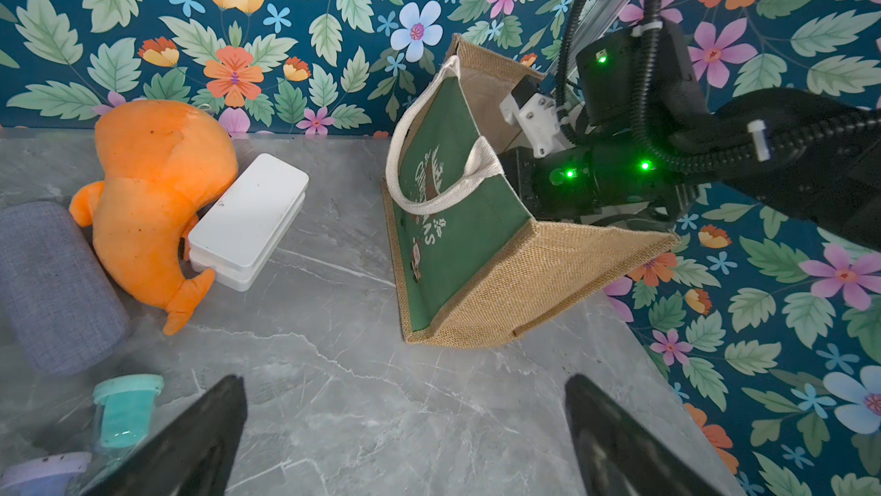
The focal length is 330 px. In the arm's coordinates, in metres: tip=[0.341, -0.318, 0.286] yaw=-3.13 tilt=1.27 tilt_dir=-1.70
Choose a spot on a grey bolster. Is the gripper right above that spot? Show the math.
Grey bolster: at (50, 285)
Spot straight below the gripper: (282, 490)
Gap right in the image ≈ -0.215 m
Gap up in the image ≈ 0.109 m
Image right, in the arm's axes = (cos(yaw), sin(yaw)) = (cos(-3.13), sin(-3.13)) = (-1.000, -0.012)
Image up, in the arm's axes = (-sin(yaw), cos(yaw)) = (0.012, -1.000)
Move = gap right * image right + gap up * image up = -0.215 * (-1.000, -0.012) + 0.109 * (0.012, -1.000) = (0.216, -0.106) m
Target = tip + move = (0.341, -0.318) + (0.216, -0.106) = (0.557, -0.424) m
Distance to move = sqrt(0.216^2 + (-0.106)^2) = 0.241 m
Lined up (within 0.02 m)? 0.241 >= 0.02, so no
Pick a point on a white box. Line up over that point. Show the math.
White box: at (250, 220)
Spot straight below the gripper: (282, 490)
Gap right in the image ≈ -0.094 m
Gap up in the image ≈ 0.200 m
Image right, in the arm's axes = (cos(yaw), sin(yaw)) = (cos(-3.13), sin(-3.13)) = (-1.000, -0.012)
Image up, in the arm's axes = (-sin(yaw), cos(yaw)) = (0.012, -1.000)
Move = gap right * image right + gap up * image up = -0.094 * (-1.000, -0.012) + 0.200 * (0.012, -1.000) = (0.096, -0.199) m
Target = tip + move = (0.341, -0.318) + (0.096, -0.199) = (0.437, -0.517) m
Distance to move = sqrt(0.096^2 + (-0.199)^2) = 0.221 m
Lined up already (within 0.02 m)? 0.221 >= 0.02, so no
